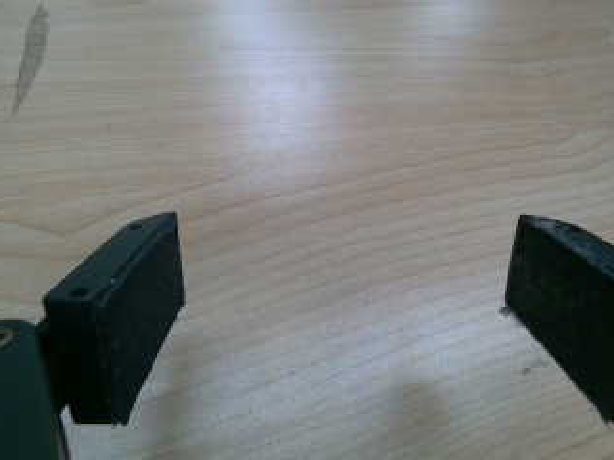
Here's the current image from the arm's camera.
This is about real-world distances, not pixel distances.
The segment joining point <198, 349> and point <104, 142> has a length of 3.7 inches.
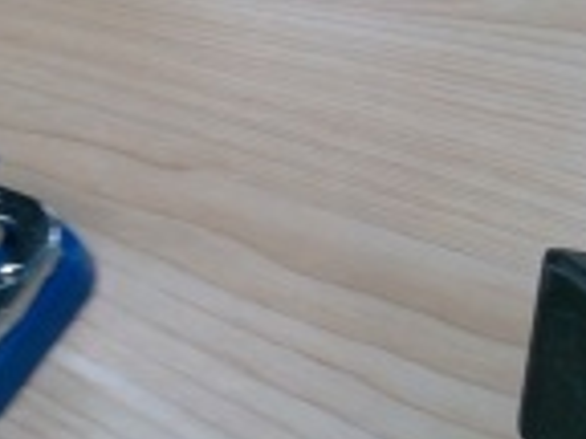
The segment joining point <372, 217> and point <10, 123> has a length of 4.1 inches.
